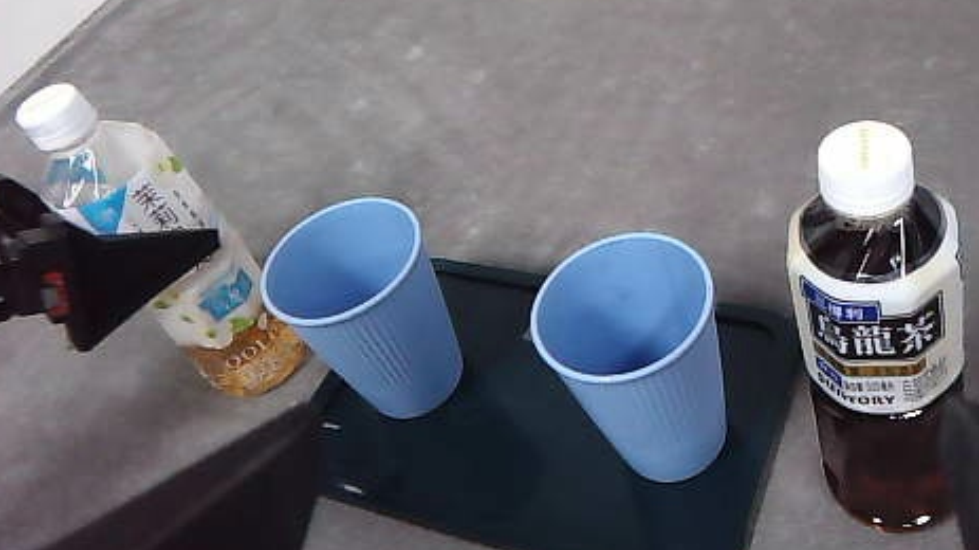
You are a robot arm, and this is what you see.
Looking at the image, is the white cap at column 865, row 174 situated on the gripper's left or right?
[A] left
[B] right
B
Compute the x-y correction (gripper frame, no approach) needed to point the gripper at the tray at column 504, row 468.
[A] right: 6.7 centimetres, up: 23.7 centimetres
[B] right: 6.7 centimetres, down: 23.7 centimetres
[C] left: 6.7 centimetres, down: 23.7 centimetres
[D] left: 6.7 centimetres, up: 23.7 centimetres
C
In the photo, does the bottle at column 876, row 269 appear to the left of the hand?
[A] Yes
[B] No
B
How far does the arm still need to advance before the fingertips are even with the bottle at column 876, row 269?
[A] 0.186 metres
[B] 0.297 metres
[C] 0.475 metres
A
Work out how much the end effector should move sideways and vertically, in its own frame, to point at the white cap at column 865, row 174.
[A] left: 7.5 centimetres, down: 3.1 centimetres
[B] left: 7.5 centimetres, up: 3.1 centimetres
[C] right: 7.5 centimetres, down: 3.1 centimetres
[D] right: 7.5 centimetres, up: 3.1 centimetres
C
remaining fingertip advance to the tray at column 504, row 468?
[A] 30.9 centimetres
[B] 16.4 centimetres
A
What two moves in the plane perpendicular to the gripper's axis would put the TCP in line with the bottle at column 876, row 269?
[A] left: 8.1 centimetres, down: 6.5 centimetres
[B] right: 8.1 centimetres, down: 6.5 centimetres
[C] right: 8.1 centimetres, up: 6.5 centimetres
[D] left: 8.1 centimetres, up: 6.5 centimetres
B
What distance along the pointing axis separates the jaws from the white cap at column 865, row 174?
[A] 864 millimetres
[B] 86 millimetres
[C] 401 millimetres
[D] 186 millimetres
D
